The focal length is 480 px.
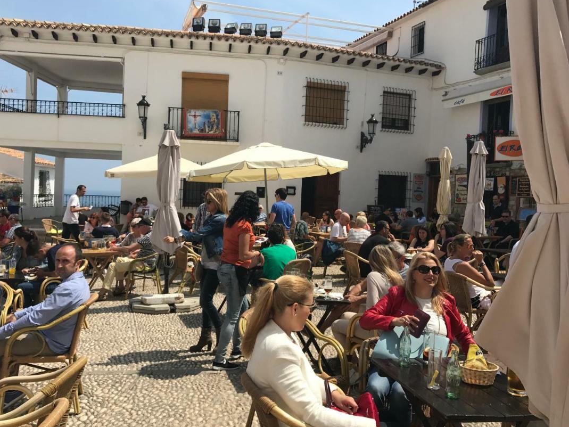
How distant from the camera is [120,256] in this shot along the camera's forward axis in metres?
8.39

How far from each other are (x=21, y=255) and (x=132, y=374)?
8.61ft

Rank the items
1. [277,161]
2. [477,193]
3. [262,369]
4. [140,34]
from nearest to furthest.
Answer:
1. [262,369]
2. [277,161]
3. [477,193]
4. [140,34]

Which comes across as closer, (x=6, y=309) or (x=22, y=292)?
(x=6, y=309)

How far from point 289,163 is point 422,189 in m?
10.9

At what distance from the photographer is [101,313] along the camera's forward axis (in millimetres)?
6798

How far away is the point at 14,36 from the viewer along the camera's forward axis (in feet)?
48.0

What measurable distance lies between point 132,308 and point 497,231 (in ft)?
30.5

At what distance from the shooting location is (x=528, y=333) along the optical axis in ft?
6.46

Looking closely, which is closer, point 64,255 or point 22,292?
point 64,255

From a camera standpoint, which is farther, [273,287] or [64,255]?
[64,255]

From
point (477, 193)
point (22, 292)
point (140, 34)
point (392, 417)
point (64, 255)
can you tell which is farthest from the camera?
point (140, 34)

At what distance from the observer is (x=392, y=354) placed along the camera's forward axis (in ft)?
10.3

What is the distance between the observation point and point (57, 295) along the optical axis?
142 inches

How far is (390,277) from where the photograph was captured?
4.22 m

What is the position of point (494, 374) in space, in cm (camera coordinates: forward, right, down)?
(267, 115, 89)

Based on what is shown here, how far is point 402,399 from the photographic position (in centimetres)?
291

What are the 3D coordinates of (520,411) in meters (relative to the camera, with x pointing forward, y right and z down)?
(2.43, 1.18, 0.99)

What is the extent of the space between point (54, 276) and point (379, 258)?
12.9 ft

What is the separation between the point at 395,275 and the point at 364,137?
43.5ft

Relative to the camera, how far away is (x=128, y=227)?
11209 mm

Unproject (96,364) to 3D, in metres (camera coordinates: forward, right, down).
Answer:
(4.72, -1.86, 1.49)

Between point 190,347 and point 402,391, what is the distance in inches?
113
